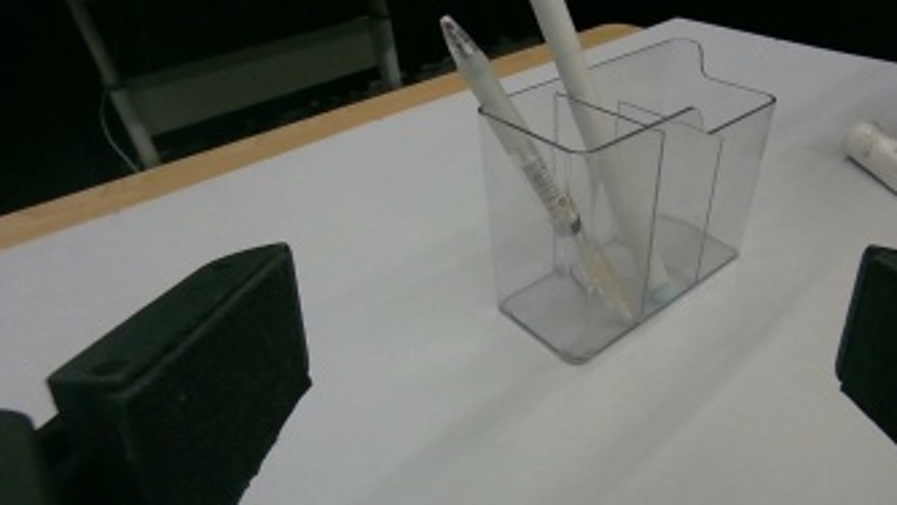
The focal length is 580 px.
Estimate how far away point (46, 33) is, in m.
1.328
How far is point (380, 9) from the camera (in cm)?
174.0
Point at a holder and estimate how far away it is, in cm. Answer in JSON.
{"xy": [656, 184], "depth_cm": 22.5}
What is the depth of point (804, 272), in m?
0.300
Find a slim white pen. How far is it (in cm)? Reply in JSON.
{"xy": [551, 9], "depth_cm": 23.1}
